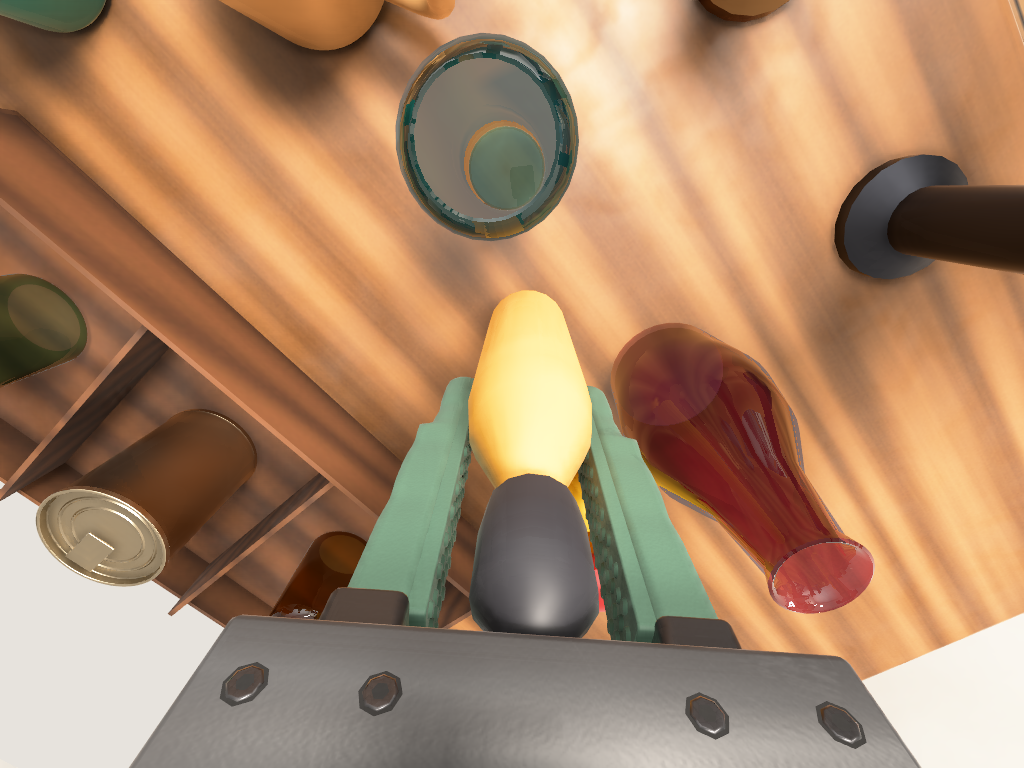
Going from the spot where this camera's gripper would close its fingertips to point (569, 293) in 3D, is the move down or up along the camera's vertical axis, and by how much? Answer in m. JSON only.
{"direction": "up", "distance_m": 0.058}

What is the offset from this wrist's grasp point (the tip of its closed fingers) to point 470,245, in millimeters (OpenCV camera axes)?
(-28, -83, 78)

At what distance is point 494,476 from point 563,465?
1.5cm

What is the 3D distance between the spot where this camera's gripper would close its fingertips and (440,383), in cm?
12.2

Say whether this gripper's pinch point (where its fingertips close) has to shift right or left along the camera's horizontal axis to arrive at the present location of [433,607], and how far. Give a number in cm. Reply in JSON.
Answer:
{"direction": "left", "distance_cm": 1.8}

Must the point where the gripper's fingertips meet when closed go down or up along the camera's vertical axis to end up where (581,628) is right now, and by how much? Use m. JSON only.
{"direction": "down", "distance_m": 0.028}

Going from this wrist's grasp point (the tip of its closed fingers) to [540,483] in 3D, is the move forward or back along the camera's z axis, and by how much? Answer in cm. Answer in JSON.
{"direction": "back", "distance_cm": 8.6}

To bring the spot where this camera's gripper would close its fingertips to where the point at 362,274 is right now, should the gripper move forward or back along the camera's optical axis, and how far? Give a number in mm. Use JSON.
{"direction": "forward", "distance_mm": 86}

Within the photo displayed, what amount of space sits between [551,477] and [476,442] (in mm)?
30

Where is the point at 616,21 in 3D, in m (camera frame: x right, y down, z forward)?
(0.048, -0.166, 0.206)

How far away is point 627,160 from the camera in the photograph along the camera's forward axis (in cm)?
22.8

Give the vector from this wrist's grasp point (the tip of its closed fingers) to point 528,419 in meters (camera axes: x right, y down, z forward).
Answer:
(-0.001, 0.001, -0.067)

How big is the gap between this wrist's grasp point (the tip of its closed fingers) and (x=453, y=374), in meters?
0.12

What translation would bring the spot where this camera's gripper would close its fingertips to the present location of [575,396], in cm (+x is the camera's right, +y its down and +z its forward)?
(1.1, -0.4, -5.6)

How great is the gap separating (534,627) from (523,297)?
0.15 metres

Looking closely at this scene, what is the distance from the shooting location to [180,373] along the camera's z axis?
27.8 cm

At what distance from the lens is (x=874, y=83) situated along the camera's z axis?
0.699 feet

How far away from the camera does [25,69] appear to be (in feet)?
0.72

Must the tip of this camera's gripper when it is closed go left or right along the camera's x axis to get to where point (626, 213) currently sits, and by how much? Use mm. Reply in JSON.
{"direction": "right", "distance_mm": 56}

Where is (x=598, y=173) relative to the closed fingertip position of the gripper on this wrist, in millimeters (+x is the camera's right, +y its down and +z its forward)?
(40, -115, 63)
